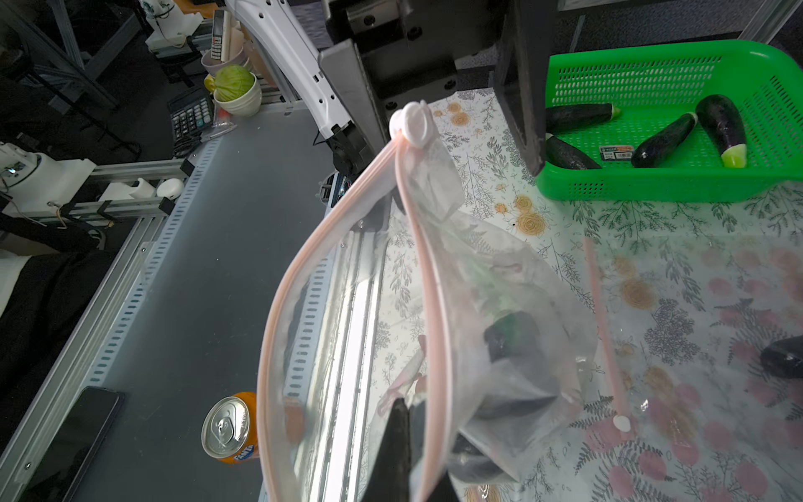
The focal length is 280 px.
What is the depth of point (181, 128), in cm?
72.7
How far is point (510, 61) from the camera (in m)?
0.148
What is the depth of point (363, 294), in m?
0.467
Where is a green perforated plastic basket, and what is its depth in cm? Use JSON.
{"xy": [656, 80], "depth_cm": 49.8}
